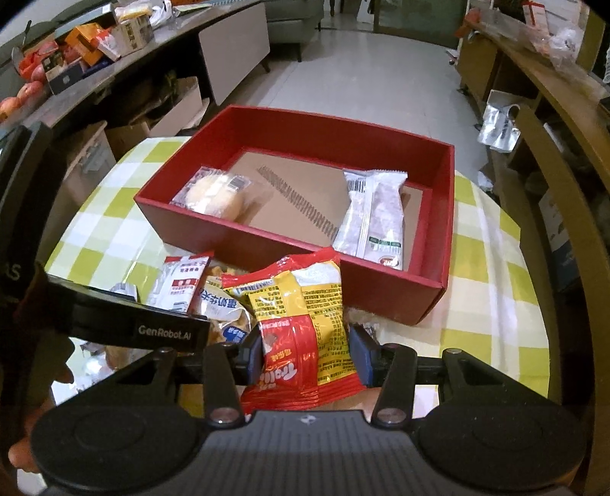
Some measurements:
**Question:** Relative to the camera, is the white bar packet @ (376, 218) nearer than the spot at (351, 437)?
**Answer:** no

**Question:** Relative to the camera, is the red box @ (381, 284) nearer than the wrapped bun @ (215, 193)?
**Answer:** yes

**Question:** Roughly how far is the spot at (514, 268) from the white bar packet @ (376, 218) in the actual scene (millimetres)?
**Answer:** 196 mm

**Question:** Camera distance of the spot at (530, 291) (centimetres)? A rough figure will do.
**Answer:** 26 cm

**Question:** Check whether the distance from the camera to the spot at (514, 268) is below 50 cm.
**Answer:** yes

